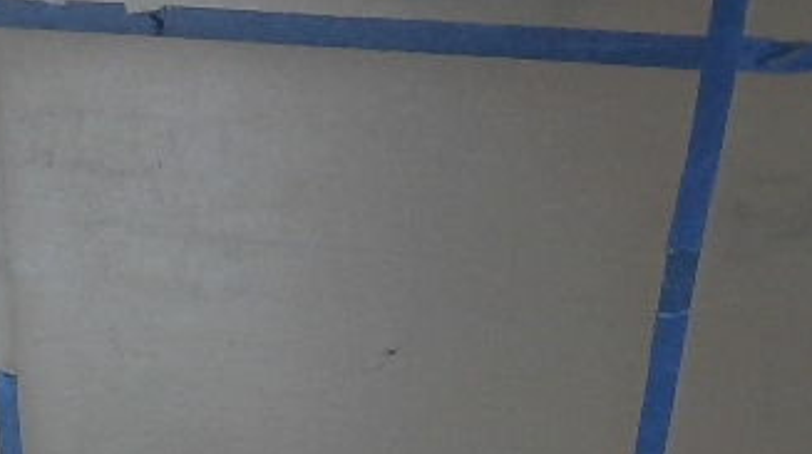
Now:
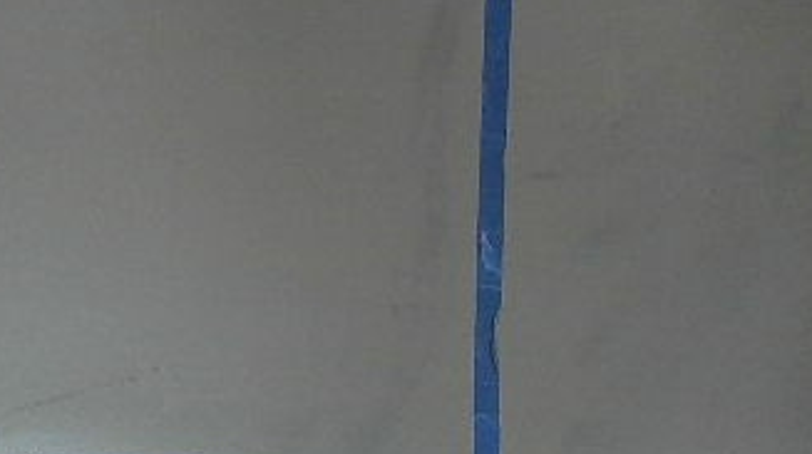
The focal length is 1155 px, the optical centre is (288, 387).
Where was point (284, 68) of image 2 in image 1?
out of view
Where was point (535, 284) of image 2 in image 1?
out of view
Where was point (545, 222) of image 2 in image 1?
out of view
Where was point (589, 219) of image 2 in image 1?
out of view
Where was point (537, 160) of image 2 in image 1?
out of view
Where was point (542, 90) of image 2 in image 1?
out of view
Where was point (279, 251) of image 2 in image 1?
out of view
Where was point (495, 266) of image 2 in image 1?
out of view
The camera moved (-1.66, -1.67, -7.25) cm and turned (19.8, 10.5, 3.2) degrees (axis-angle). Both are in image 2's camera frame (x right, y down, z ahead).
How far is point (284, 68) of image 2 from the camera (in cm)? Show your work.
In image 1: out of view, so can't triangulate
Estimated depth ≈ 44.5 cm
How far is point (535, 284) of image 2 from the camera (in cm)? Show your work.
In image 1: out of view, so can't triangulate
Estimated depth ≈ 44.7 cm
